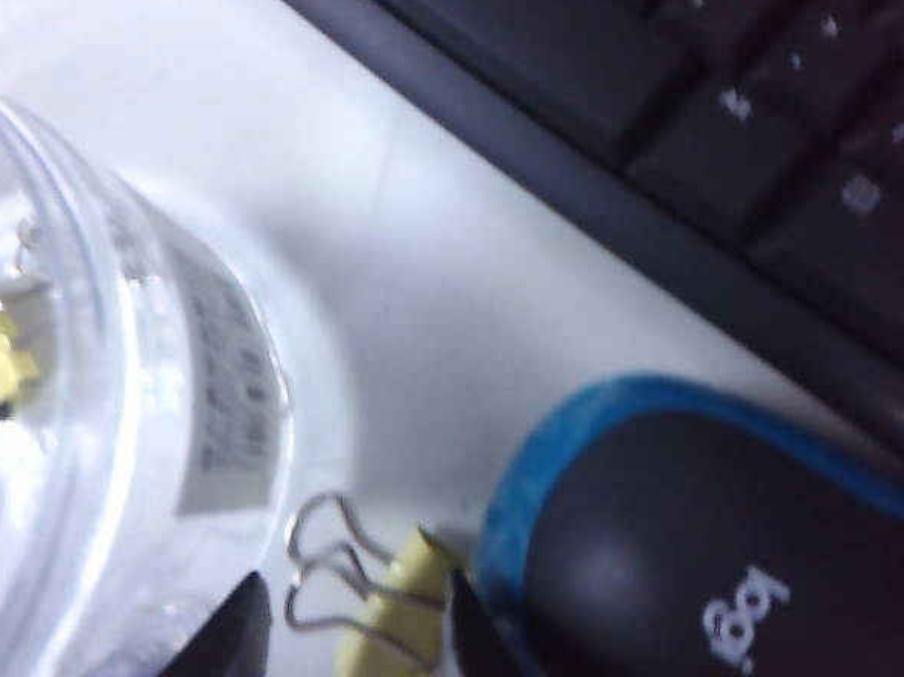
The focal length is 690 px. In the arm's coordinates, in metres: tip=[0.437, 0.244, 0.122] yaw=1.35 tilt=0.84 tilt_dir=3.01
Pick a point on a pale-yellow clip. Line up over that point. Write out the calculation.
Pale-yellow clip: at (394, 616)
Going straight down, the gripper lands at: (394, 563)
Offset right in the picture ≈ 0.001 m
Offset up in the picture ≈ -0.008 m
Picture right, in the arm's axes = (cos(yaw), sin(yaw)) = (cos(1.35), sin(1.35)) = (0.219, 0.976)
Picture up, in the arm's axes = (-sin(yaw), cos(yaw)) = (-0.976, 0.219)
Move = offset right · picture right + offset up · picture up = 0.001 · (0.219, 0.976) + (-0.008) · (-0.976, 0.219) = (0.008, -0.001) m
New position = tip + move = (0.437, 0.244) + (0.008, -0.001) = (0.445, 0.243) m
Length of the move = √(0.008² + (-0.001)²) = 0.008 m
Lined up already (within 0.02 m)? 0.008 < 0.02, so yes
